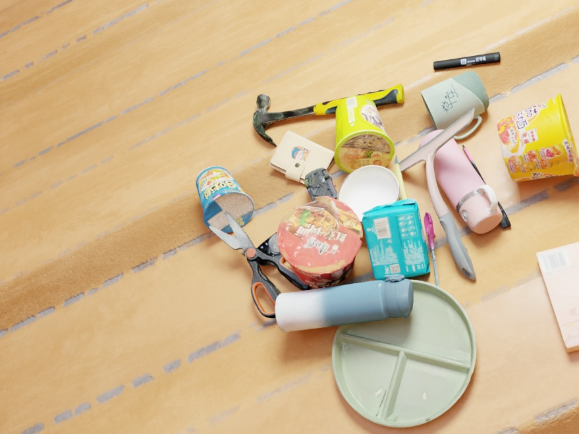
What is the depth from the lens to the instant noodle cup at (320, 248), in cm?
101.1
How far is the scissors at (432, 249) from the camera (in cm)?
99.3
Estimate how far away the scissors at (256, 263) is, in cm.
108.1
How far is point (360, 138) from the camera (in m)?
1.08
